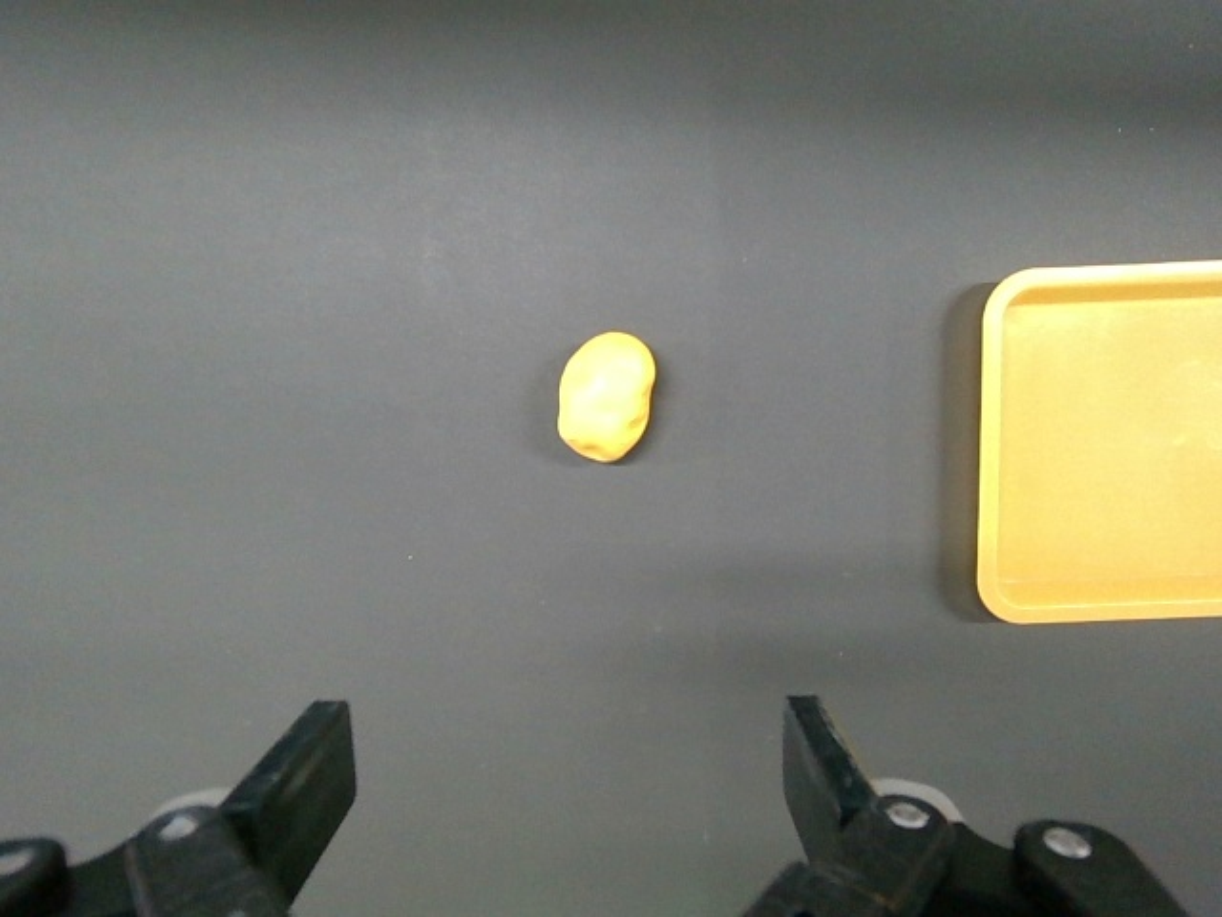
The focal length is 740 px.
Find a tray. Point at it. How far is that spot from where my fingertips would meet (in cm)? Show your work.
Where the fingertips would meet: at (570, 746), depth ~ 16.4 cm
Tray: at (1100, 367), depth ~ 55.7 cm
Forward = object depth - fingertip depth = 55.7 - 16.4 = 39.3 cm
Right of the fingertips ~ 37.8 cm
Down from the fingertips ~ -13.7 cm
Straight-line distance = sqrt(forward**2 + right**2 + down**2) = sqrt(39.3**2 + 37.8**2 + (-13.7)**2) = 56.2 cm
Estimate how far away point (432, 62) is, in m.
0.54
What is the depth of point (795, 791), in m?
0.14
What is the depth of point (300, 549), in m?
0.58
